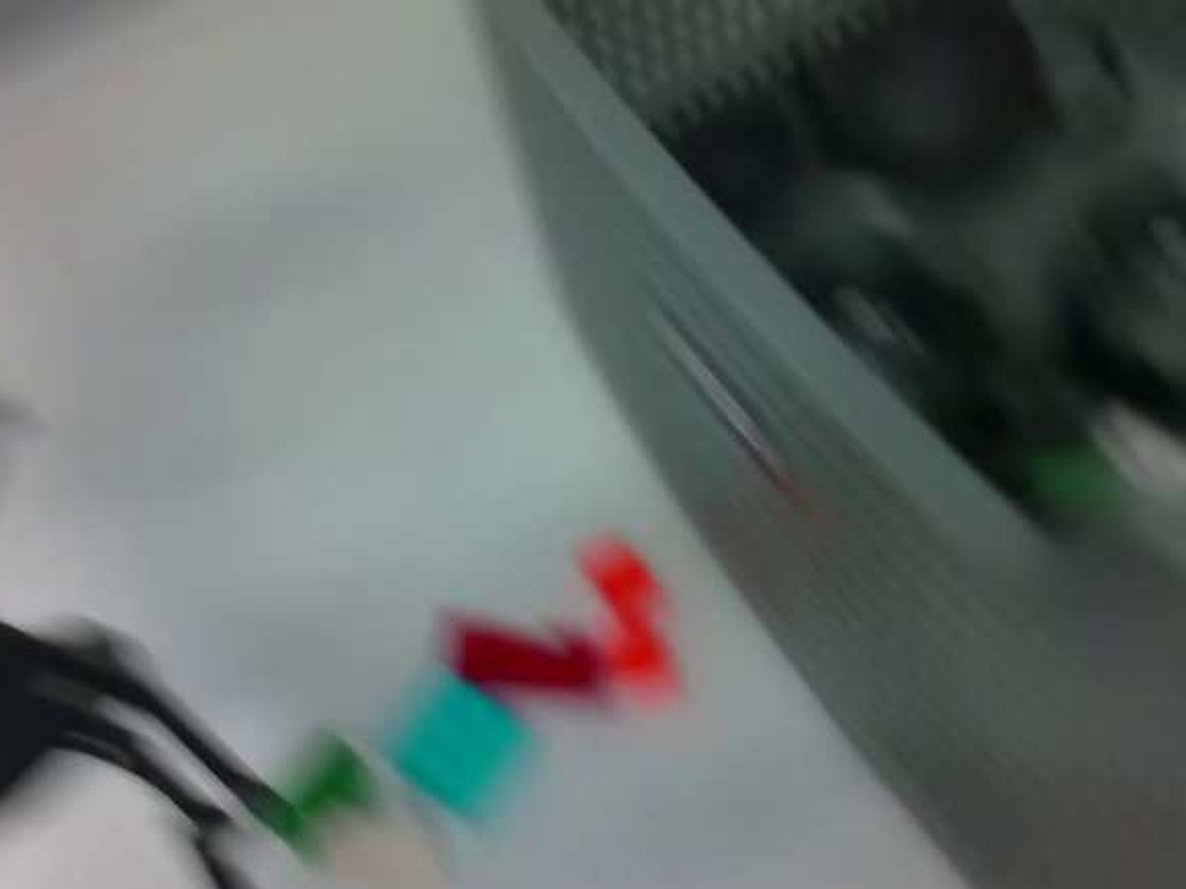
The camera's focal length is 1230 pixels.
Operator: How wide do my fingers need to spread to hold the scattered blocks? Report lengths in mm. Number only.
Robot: 42
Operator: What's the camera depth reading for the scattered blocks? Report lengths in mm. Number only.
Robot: 392
